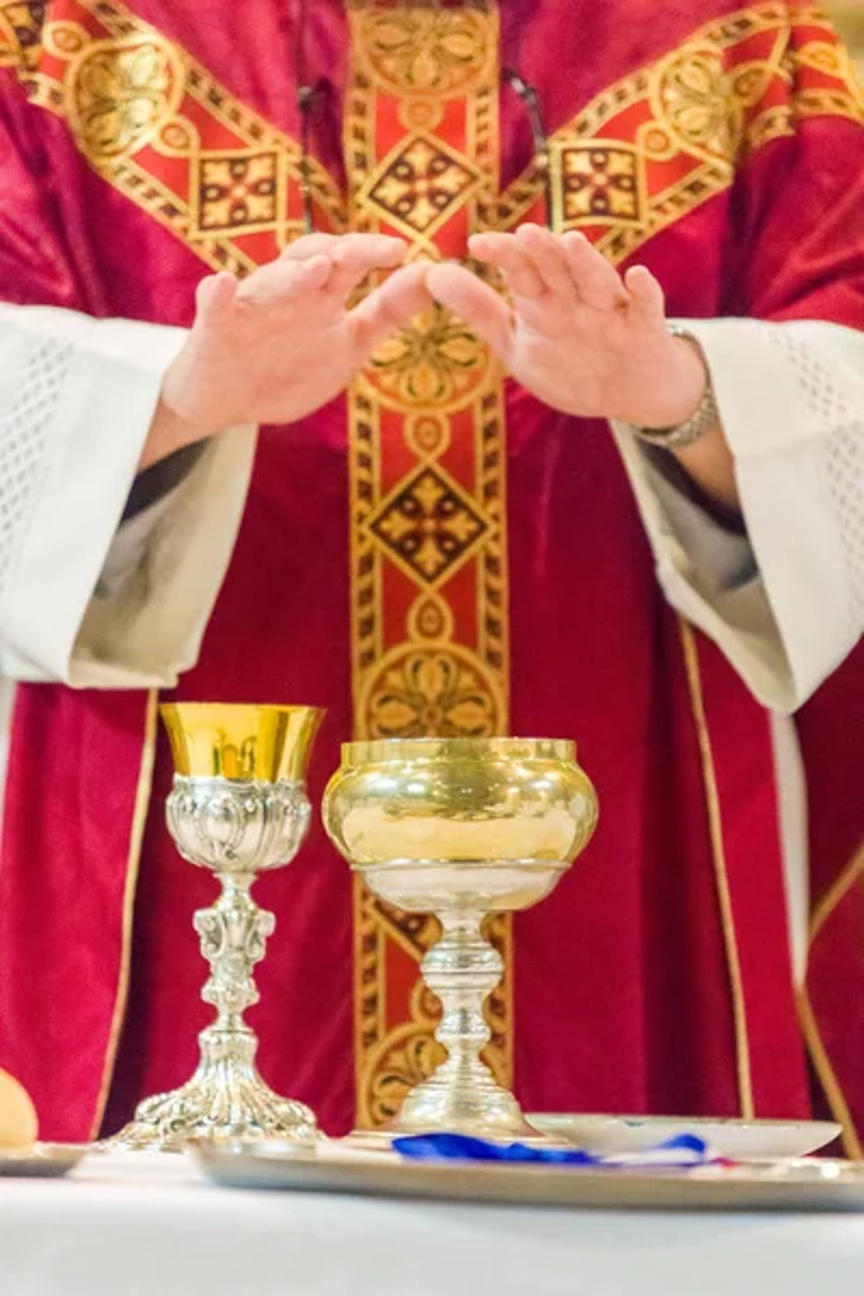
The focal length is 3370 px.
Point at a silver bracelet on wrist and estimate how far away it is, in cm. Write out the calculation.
Location: (690, 424)
Endpoints: (675, 448), (696, 340)
Size in pixels = sqrt((696 - 675)^2 + (448 - 340)^2) = 110 px
True size ≈ 7.7 cm
Distance = focal length * true size / size in pixels = 3370 * 7.7 / 110 = 235.9 cm
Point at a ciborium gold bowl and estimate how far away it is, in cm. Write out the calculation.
Location: (463, 878)
Endpoints: (459, 739), (463, 1132)
Size in pixels = sqrt((463 - 459)^2 + (1132 - 739)^2) = 393 px
True size ≈ 20.4 cm
Distance = focal length * true size / size in pixels = 3370 * 20.4 / 393 = 174.9 cm
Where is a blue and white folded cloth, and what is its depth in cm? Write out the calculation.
Location: (558, 1156)
Endpoints: (394, 1148), (718, 1161)
Size in pixels = sqrt((718 - 394)^2 + (1161 - 1148)^2) = 324 px
True size ≈ 14.6 cm
Distance = focal length * true size / size in pixels = 3370 * 14.6 / 324 = 151.9 cm
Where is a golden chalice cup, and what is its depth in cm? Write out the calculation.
Location: (236, 847)
Endpoints: (219, 1137), (245, 709)
Size in pixels = sqrt((245 - 219)^2 + (1137 - 709)^2) = 429 px
True size ≈ 23.6 cm
Distance = focal length * true size / size in pixels = 3370 * 23.6 / 429 = 185.4 cm
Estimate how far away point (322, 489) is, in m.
2.461
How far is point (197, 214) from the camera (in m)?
2.510
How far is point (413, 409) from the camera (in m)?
2.482
